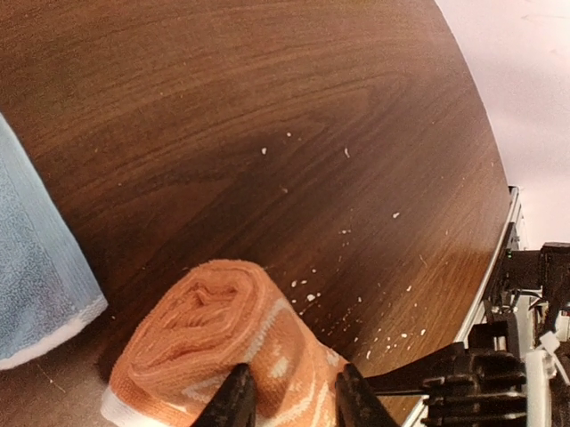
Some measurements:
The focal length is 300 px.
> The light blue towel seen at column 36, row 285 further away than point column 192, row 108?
no
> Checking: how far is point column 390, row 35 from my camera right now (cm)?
approx. 26.2 cm
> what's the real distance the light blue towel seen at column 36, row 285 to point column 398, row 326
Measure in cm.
approx. 24.7 cm
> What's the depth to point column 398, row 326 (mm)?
approx. 229 mm
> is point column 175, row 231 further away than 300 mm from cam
no
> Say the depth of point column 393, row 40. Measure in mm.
approx. 263 mm
